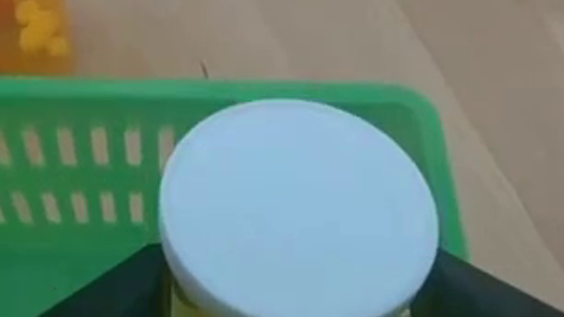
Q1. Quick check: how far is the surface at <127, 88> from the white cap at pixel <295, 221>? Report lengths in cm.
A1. 4.9 cm

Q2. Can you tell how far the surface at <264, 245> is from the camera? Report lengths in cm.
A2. 8.5 cm

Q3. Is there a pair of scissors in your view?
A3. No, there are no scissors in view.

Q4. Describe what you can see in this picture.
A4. A container with a smooth, pale bluish-white round top is between your dark gripper fingers, over a green slotted plastic basket on a light wooden-looking surface, with part of an orange and yellow object in the top left corner.

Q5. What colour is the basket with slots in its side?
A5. The basket is green.

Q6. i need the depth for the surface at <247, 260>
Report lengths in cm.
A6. 8.3 cm

